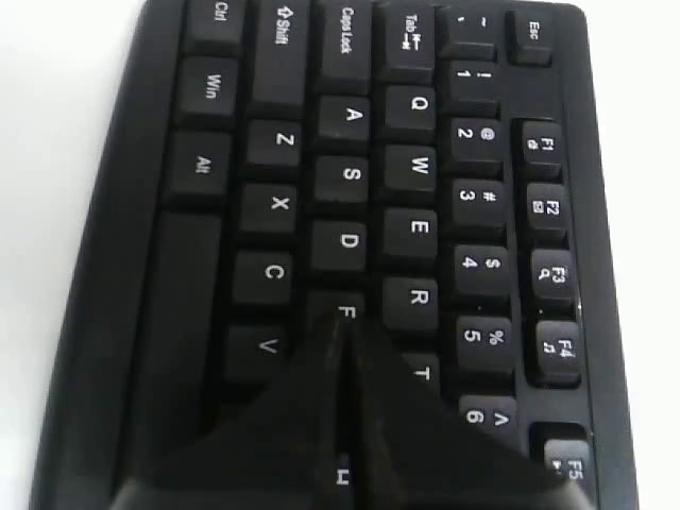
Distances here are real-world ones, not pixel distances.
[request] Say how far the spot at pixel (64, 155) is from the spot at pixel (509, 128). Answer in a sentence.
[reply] Going straight from the spot at pixel (64, 155) to the spot at pixel (509, 128) covers 132 mm.
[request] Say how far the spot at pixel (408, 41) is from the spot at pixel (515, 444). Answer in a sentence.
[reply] Going straight from the spot at pixel (408, 41) to the spot at pixel (515, 444) covers 114 mm.
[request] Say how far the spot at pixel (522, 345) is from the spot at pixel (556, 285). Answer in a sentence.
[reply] Going straight from the spot at pixel (522, 345) to the spot at pixel (556, 285) covers 18 mm.
